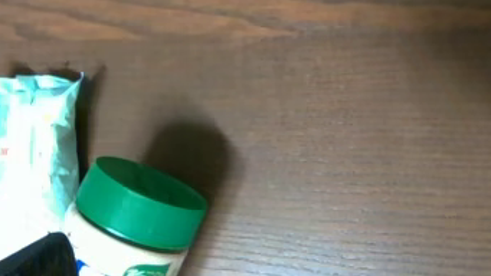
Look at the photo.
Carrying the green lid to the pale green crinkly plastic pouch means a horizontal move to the left in the frame.
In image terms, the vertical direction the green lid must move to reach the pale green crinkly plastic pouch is up.
